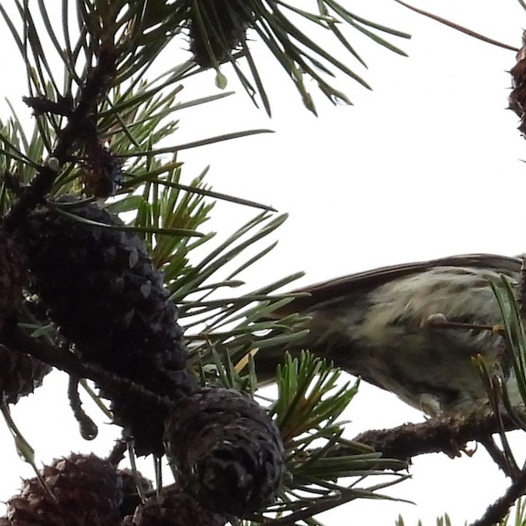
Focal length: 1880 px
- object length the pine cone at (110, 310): 5.8 cm
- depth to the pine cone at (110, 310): 41.2 cm
